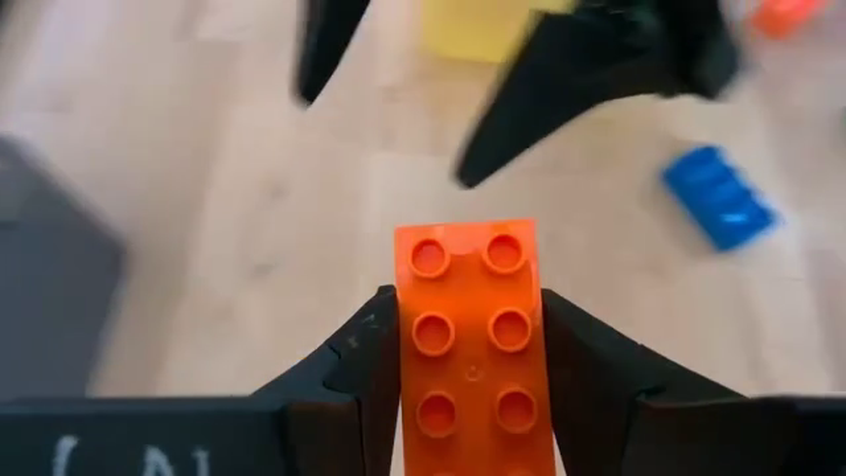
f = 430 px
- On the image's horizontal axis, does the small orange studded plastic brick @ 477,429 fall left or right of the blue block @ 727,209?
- left
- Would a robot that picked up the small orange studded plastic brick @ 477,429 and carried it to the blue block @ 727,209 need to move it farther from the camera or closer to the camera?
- farther
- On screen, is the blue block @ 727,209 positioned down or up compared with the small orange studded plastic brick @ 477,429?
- up
